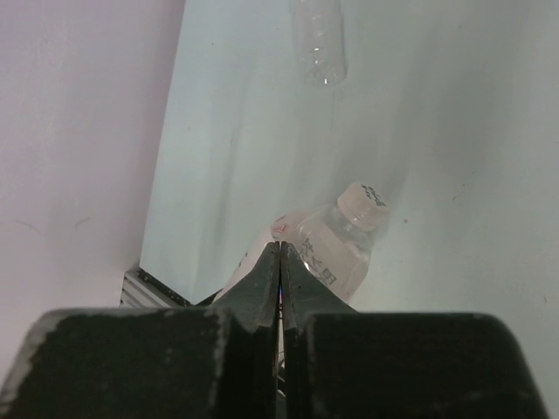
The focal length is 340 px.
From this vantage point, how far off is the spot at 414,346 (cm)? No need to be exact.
3 centimeters
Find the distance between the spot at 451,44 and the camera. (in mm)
369 millimeters
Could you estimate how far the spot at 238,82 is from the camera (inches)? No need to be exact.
24 inches
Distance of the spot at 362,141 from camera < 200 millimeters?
no
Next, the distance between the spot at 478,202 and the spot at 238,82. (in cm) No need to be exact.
44 centimeters
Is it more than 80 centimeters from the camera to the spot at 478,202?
no
